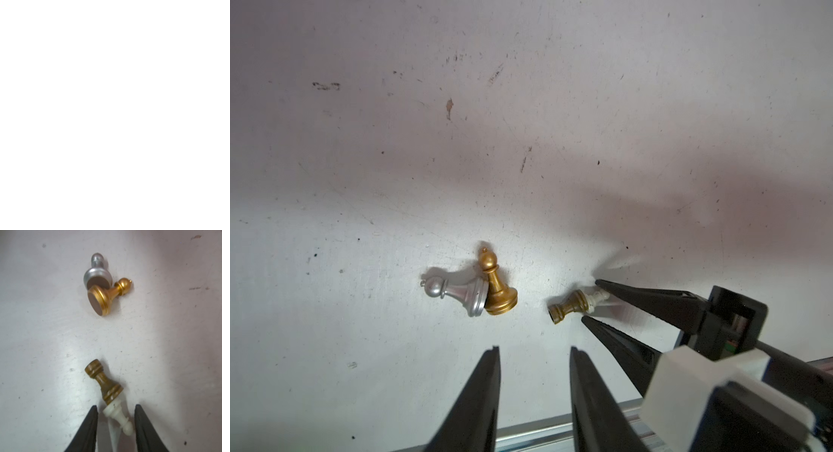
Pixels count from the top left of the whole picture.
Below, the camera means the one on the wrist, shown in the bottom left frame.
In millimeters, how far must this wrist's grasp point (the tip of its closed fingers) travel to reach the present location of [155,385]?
35

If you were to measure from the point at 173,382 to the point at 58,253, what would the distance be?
0.17m

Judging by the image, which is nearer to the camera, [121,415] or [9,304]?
[121,415]

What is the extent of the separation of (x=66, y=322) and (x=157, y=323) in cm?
8.5

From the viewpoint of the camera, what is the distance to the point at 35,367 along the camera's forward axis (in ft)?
0.38

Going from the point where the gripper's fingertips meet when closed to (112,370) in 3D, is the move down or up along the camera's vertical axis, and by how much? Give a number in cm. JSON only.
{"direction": "up", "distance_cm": 2.7}

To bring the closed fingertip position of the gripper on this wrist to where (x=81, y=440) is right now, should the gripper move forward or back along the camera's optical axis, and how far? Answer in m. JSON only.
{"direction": "back", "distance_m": 0.032}

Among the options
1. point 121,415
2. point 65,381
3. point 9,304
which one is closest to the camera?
point 121,415

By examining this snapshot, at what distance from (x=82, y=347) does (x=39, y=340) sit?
4.2 centimetres

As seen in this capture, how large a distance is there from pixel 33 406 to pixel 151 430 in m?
0.10

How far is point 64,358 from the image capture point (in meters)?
0.11

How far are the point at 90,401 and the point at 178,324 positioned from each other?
0.10m

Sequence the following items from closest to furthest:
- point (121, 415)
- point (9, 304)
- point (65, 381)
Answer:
point (121, 415) → point (65, 381) → point (9, 304)

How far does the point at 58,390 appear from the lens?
0.358 ft

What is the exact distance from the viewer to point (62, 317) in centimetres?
12.3

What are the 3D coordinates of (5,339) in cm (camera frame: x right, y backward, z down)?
(-10.1, -12.5, -0.1)

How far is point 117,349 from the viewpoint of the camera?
4.34 inches

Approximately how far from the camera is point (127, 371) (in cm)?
10.5

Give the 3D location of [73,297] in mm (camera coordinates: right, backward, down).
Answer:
(-38, -126, -40)

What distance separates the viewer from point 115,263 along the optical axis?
129 millimetres

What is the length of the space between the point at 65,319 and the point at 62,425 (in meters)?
0.09

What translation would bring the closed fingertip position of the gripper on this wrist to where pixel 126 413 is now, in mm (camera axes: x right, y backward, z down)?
(7, -4, 4)

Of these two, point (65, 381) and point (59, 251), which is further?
point (59, 251)

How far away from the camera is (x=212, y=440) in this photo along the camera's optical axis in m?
0.09

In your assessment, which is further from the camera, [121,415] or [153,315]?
[153,315]

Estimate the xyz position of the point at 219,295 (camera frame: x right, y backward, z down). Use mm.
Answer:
(101, -110, -39)

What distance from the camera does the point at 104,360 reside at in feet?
0.36
